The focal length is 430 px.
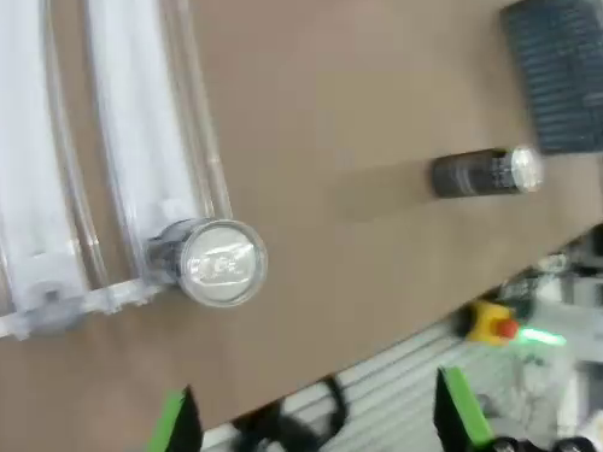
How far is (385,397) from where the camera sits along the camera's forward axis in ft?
2.24

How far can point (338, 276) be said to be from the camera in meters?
0.48

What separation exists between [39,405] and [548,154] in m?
0.83

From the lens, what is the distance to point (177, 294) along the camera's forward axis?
392mm

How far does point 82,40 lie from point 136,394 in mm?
337

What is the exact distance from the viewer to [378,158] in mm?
514

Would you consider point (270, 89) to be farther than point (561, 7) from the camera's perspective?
No

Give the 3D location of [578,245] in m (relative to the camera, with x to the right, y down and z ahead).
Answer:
(1.785, 0.088, 2.429)

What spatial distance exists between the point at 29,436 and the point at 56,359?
0.08m

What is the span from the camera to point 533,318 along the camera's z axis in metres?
0.84

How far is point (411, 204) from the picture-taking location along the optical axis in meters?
0.54

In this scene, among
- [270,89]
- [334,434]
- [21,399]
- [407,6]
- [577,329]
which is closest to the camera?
[21,399]

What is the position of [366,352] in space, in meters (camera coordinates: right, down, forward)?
(0.077, 0.150, 0.498)

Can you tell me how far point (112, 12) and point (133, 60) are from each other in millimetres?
57

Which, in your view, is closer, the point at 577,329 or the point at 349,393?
the point at 349,393

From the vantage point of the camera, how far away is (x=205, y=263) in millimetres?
258

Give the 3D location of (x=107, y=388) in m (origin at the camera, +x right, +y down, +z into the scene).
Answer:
(-0.180, 0.147, 0.355)

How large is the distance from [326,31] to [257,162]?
188 millimetres

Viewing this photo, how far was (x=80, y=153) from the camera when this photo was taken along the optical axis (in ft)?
1.15

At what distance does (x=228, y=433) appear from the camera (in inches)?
21.39

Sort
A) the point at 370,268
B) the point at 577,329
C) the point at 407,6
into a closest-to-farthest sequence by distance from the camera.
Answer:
the point at 370,268
the point at 407,6
the point at 577,329

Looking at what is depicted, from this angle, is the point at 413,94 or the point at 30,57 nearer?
the point at 30,57

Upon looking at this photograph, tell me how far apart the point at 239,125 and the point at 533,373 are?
0.84m
